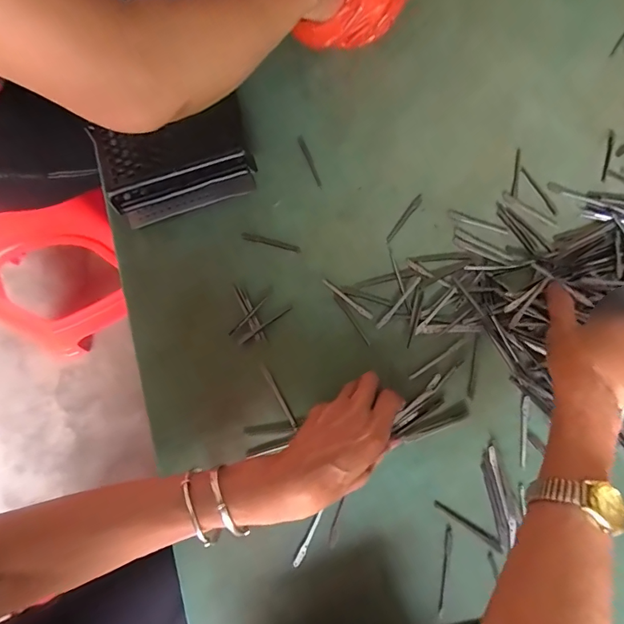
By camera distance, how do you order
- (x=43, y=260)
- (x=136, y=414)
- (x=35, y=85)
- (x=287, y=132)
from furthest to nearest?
(x=43, y=260) → (x=136, y=414) → (x=287, y=132) → (x=35, y=85)

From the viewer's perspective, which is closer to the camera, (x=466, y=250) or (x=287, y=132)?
(x=466, y=250)

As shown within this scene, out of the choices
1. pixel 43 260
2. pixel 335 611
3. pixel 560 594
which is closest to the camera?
pixel 560 594

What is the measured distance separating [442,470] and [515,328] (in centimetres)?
15.6

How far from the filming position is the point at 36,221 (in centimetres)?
68.2

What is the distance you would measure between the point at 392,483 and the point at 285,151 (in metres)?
0.38

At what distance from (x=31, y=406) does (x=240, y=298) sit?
0.93m

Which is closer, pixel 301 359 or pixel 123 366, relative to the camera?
pixel 301 359

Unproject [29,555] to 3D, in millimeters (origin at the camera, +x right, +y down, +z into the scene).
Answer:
(-203, 176, 307)

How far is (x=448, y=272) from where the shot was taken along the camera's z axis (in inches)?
17.54

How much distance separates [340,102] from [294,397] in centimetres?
34.9

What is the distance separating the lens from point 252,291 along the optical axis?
1.481 ft

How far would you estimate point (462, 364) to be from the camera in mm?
417

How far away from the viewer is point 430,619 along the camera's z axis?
35.7 cm

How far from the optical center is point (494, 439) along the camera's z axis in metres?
0.40

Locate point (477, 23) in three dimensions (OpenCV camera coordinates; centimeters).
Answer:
(20.5, -35.9, 52.7)

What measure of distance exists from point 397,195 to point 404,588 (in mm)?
389

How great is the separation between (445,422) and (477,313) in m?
0.11

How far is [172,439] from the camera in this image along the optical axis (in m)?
0.40

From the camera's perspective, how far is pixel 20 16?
300 millimetres

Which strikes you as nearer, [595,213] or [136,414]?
[595,213]

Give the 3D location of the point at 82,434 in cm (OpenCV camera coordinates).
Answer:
(-55.2, 29.5, 102.7)

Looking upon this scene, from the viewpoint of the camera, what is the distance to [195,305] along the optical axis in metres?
0.44
